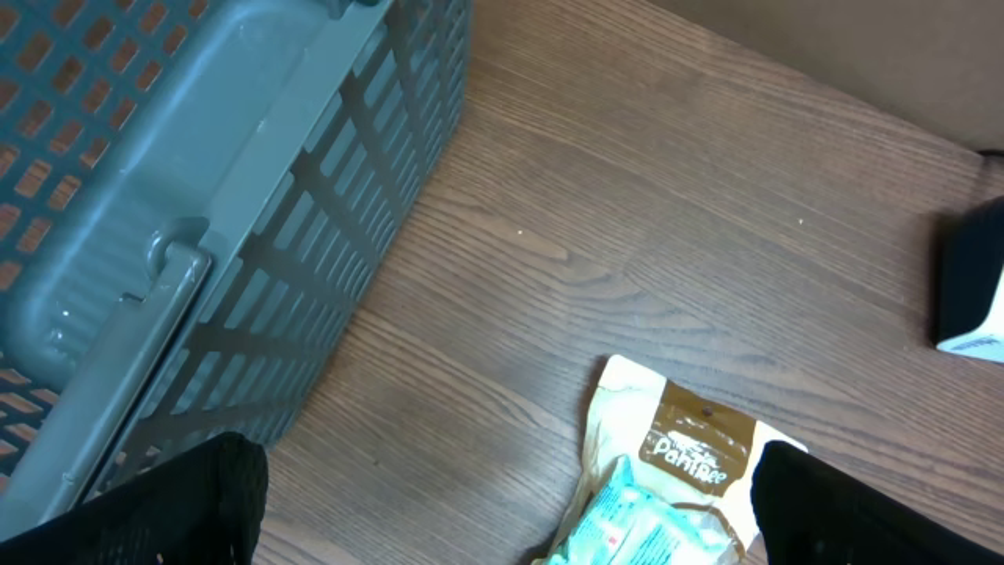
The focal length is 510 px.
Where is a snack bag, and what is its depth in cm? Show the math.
Pixel: (675, 446)
Opposite edges: (583, 459), (753, 539)
Size in the image = √((753 - 583)² + (539 - 459)²) = 188 px
Actual size ≈ 12.7 cm
Distance = focal length × actual size / size in the image = 510 × 12.7 / 188 = 34.5 cm
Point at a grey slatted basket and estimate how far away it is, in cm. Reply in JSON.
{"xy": [228, 127], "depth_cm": 42.0}
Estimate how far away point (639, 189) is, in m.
0.44
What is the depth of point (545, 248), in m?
0.42
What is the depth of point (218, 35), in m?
0.43
